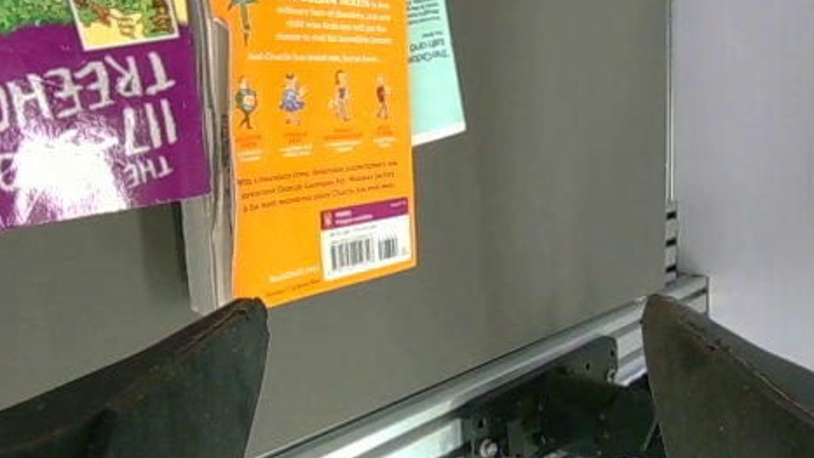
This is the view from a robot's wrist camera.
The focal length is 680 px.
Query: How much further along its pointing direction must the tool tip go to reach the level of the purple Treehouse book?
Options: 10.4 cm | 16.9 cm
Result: 10.4 cm
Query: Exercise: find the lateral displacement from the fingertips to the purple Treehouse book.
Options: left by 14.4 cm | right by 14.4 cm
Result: left by 14.4 cm
